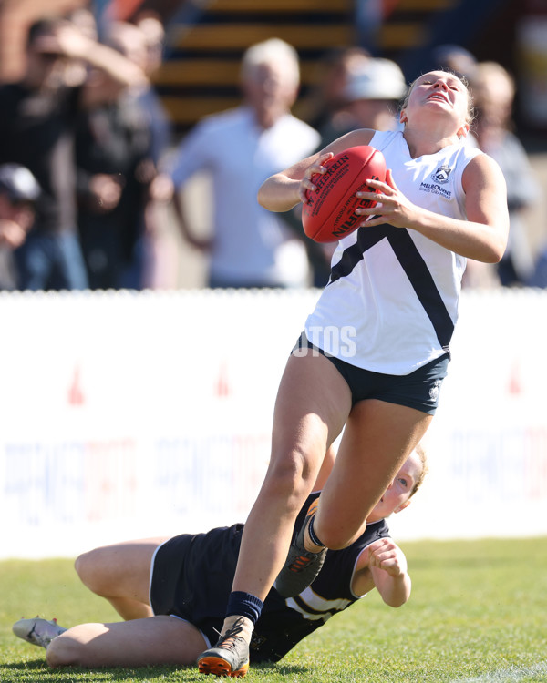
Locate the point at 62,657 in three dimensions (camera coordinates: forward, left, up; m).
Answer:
(7.75, 0.74, -1.12)

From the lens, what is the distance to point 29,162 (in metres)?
15.4

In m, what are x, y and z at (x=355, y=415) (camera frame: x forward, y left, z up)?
(7.61, -0.28, -0.26)

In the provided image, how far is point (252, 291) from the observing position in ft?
47.9

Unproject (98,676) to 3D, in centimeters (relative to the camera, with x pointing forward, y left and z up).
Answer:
(747, 60, -114)

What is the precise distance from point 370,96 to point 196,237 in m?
2.43

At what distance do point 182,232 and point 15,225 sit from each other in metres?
1.91

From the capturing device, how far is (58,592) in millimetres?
11477

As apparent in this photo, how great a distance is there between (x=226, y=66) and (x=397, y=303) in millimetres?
24739

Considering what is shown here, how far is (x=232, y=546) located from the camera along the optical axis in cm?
808

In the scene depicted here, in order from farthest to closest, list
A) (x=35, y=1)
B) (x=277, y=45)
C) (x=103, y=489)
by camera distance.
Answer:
(x=35, y=1) → (x=277, y=45) → (x=103, y=489)

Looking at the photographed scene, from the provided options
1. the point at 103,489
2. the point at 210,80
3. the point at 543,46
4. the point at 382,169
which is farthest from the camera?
the point at 543,46

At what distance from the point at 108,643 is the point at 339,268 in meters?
1.55

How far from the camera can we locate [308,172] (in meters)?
7.39

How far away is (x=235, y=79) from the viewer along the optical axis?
32094 millimetres

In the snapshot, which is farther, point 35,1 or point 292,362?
point 35,1

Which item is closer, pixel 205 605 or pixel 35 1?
pixel 205 605

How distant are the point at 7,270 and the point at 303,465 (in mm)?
7947

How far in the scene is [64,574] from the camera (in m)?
12.4

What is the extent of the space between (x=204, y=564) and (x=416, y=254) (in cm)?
149

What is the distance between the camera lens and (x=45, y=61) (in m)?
15.2

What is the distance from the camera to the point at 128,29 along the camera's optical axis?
17656 mm

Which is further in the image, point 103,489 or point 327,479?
point 103,489
